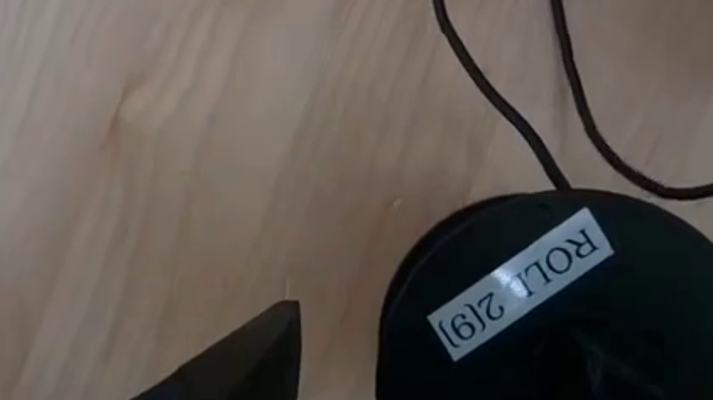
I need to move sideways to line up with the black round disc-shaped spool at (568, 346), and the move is 0.02 metres right.
